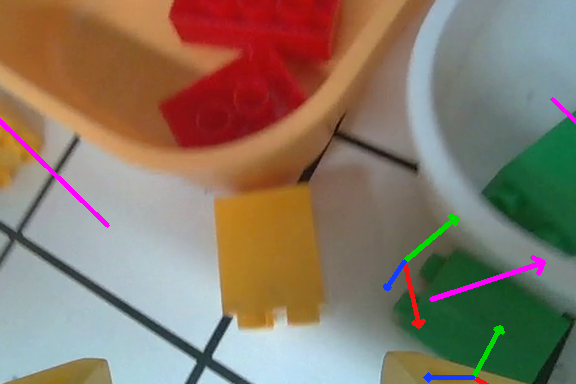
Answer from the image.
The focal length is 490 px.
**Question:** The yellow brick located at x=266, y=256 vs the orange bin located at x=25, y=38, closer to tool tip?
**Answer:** yellow brick

